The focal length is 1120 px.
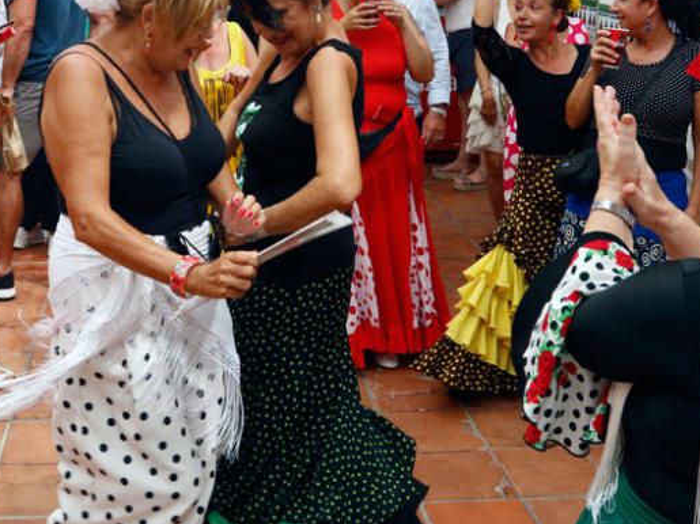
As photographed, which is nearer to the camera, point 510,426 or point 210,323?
point 210,323

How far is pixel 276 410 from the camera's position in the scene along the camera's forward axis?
306 centimetres

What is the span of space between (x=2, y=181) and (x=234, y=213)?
340cm

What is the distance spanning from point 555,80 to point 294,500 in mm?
2085

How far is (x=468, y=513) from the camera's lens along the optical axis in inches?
141

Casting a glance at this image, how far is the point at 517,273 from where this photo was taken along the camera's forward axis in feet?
14.4

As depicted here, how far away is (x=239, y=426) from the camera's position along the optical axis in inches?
110

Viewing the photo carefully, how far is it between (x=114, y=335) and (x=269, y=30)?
98 cm

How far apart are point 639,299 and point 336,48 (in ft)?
5.13

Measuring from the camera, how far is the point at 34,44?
5.67m

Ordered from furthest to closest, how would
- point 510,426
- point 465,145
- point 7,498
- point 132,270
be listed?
1. point 465,145
2. point 510,426
3. point 7,498
4. point 132,270

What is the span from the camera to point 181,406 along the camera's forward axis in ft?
8.72

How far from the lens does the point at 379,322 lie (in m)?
4.76

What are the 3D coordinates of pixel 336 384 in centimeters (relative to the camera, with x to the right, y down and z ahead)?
(-4, 34, 315)

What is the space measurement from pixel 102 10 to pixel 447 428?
7.48ft

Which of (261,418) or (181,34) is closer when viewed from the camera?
(181,34)

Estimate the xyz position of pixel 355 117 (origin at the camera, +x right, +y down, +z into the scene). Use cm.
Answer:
(2, -42, 320)

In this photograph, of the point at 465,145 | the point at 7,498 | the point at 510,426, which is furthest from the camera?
the point at 465,145

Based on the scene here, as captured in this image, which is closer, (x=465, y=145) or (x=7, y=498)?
(x=7, y=498)

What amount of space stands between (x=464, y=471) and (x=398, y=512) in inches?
32.2

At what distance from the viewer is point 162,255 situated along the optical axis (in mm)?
2409

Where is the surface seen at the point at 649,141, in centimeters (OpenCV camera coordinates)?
(107, -43, 406)

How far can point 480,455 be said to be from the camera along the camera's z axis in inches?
158
